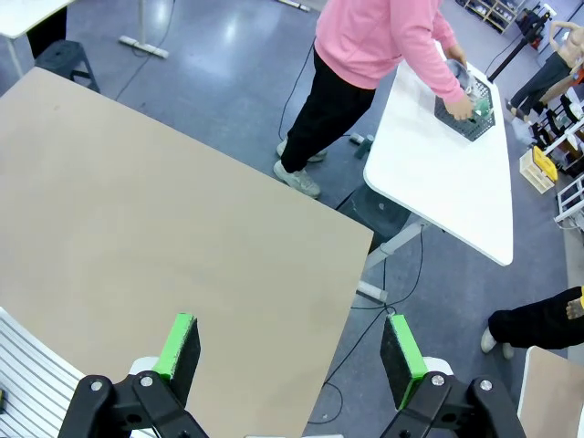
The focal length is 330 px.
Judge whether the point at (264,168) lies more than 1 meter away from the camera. Yes.
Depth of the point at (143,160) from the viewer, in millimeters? 730 millimeters.
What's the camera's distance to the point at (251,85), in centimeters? 216.0 centimeters.
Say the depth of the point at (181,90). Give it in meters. 1.983 meters.
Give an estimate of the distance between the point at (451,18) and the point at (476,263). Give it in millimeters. 4123 millimeters.
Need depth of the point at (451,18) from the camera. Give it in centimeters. 397.1 centimeters.
